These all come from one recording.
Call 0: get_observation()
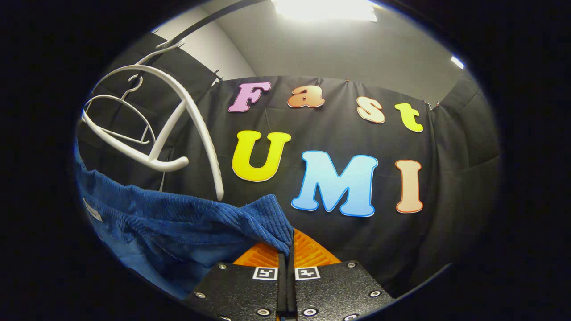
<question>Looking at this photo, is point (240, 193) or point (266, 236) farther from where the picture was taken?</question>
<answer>Comparing how far point (240, 193) and point (266, 236) are from the camera, the farther is point (240, 193).</answer>
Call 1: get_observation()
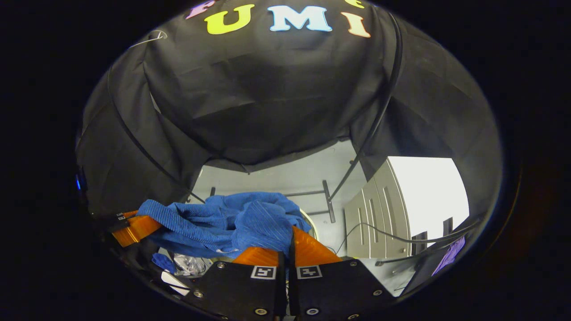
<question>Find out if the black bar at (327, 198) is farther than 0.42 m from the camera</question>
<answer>yes</answer>
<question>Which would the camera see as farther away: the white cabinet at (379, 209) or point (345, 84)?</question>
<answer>Between the white cabinet at (379, 209) and point (345, 84), the object deeper in the scene is point (345, 84).</answer>
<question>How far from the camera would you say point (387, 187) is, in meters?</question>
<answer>Measured from the camera, point (387, 187) is 0.384 m away.</answer>
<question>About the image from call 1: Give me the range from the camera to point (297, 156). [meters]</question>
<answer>Point (297, 156) is at a depth of 1.124 m.</answer>
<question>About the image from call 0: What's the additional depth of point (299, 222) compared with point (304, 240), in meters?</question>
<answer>Point (299, 222) sits deeper in the scene than point (304, 240), by 0.461 m.</answer>
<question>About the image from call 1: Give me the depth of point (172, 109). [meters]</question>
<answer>From where the picture was taken, point (172, 109) is about 0.590 m away.</answer>
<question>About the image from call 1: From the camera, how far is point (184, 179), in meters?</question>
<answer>The depth of point (184, 179) is 0.871 m.</answer>
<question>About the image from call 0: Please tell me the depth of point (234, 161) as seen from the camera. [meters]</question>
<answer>The photo places point (234, 161) at a depth of 0.753 m.</answer>
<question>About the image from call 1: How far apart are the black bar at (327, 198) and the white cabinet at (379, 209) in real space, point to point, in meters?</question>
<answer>In the real scene, the black bar at (327, 198) and the white cabinet at (379, 209) are separated by 0.505 m, point to point.</answer>
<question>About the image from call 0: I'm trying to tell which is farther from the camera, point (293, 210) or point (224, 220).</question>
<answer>Seen from the camera, of point (293, 210) and point (224, 220) the further one is point (293, 210).</answer>
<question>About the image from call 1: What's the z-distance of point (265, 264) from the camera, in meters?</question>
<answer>The camera sees point (265, 264) at a depth of 0.076 m.</answer>
